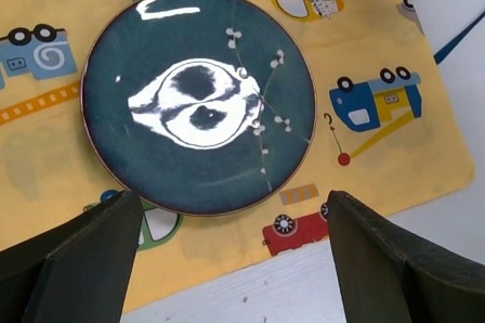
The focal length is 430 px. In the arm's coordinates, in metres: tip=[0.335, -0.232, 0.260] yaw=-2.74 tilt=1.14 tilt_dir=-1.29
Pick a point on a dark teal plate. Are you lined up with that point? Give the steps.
Dark teal plate: pixel (198, 100)
Where the gripper would land if lowered vertically: (173, 233)
Gap right in the image ≈ 0.019 m
Gap up in the image ≈ 0.123 m
Image right, in the arm's axes = (cos(yaw), sin(yaw)) = (cos(-2.74), sin(-2.74)) = (-0.920, -0.391)
Image up, in the arm's axes = (-sin(yaw), cos(yaw)) = (0.391, -0.920)
Move = gap right × image right + gap up × image up = 0.019 × (-0.920, -0.391) + 0.123 × (0.391, -0.920) = (0.031, -0.121) m
Goal = tip + move = (0.335, -0.232) + (0.031, -0.121) = (0.366, -0.353) m
Length of the move = √(0.031² + (-0.121)²) = 0.125 m
Lined up (within 0.02 m)? 0.125 ≥ 0.02, so no
